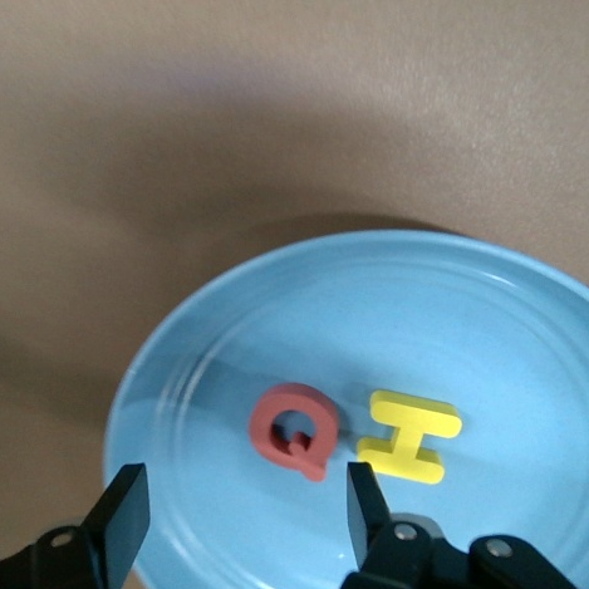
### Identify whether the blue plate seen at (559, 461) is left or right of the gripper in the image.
right

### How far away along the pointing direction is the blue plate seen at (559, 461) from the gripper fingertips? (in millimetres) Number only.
9

